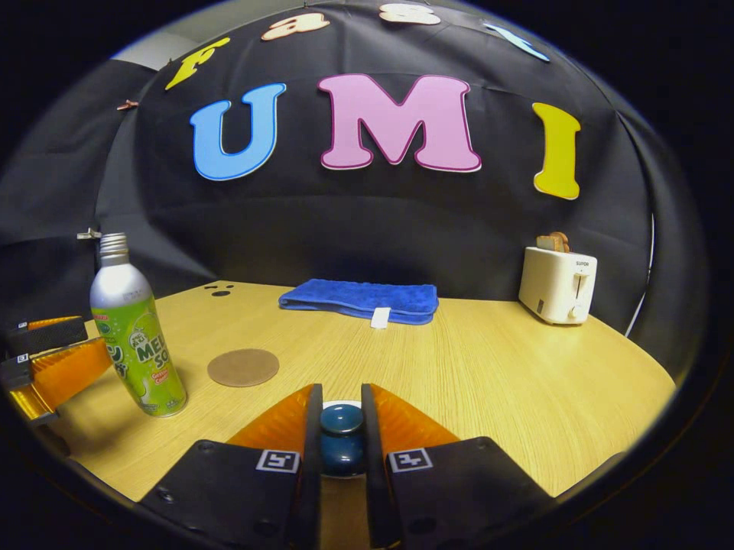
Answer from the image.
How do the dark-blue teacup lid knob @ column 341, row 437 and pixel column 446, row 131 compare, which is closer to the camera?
The dark-blue teacup lid knob @ column 341, row 437
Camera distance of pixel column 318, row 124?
49.6 centimetres
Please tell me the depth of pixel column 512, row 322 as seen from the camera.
46.4 centimetres
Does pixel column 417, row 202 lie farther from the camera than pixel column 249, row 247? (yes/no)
No
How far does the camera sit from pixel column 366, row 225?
60.5 centimetres
